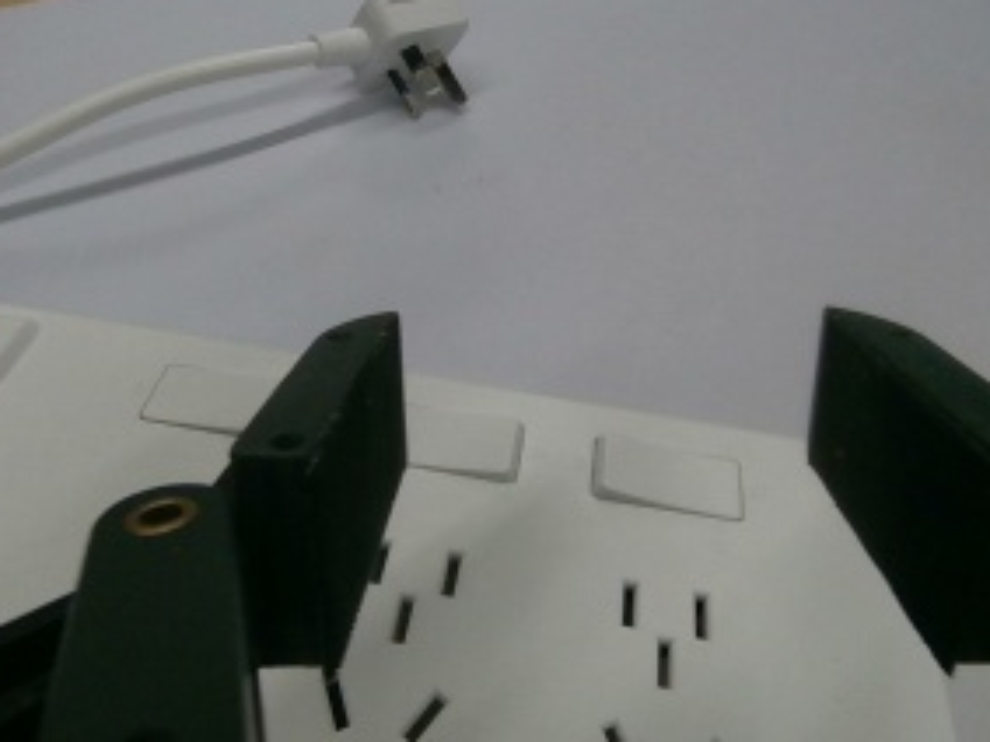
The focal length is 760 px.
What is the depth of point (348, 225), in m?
0.223
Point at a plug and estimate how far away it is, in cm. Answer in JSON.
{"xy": [411, 19], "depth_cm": 24.3}
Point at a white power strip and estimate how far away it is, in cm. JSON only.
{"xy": [627, 593], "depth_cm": 13.4}
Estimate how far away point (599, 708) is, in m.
0.120
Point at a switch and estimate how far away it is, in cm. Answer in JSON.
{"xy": [648, 474], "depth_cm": 14.8}
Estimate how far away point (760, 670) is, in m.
0.126
